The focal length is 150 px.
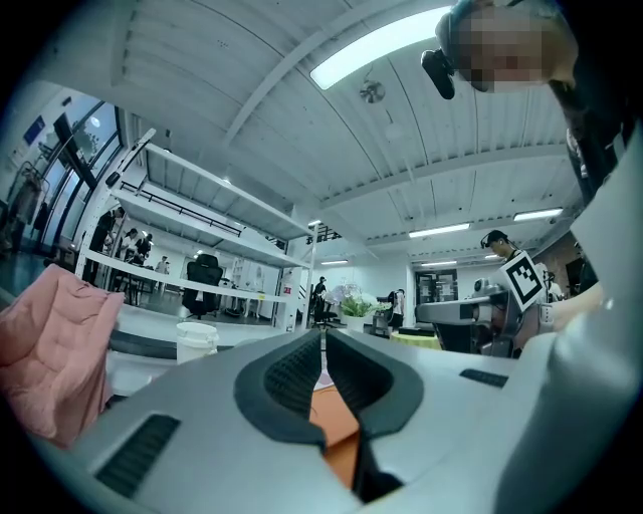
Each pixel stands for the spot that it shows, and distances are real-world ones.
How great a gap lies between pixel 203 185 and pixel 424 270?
6.16m

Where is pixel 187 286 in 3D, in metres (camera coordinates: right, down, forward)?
(-0.919, 0.213, 0.832)

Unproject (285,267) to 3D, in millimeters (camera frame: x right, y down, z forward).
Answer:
(-479, 161, 2012)

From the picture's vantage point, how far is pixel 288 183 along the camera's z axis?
2336mm

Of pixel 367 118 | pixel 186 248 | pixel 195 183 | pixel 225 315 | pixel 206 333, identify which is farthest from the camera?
pixel 186 248

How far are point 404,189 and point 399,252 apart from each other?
2.78 metres

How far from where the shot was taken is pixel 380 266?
15.613 ft

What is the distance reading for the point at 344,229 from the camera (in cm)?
354.4

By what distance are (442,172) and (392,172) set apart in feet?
2.30

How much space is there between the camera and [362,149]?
1685 millimetres

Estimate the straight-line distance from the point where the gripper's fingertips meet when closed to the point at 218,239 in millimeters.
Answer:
1416

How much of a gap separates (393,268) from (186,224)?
4.96m

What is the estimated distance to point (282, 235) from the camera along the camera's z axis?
2.05 m

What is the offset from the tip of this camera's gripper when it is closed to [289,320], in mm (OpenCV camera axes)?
(-385, 729, 1605)

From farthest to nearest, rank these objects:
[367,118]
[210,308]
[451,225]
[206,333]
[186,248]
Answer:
[186,248]
[451,225]
[210,308]
[367,118]
[206,333]

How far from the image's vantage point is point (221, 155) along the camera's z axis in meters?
1.62

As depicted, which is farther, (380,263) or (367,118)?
(380,263)

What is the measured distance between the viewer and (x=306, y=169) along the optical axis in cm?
212.9

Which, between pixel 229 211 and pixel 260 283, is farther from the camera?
pixel 260 283

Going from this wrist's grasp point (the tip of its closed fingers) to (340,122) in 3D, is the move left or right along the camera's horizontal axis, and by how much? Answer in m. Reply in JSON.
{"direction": "right", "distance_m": 0.203}

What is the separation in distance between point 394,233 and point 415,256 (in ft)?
5.99

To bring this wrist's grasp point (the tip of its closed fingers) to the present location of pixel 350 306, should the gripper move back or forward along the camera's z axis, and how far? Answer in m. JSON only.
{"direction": "forward", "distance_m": 0.447}

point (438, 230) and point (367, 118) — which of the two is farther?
point (438, 230)

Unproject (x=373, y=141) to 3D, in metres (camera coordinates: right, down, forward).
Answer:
(0.635, -1.408, 1.547)

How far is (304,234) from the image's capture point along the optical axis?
1913 millimetres

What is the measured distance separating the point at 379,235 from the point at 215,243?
3.79 metres

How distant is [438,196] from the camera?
7.181 feet
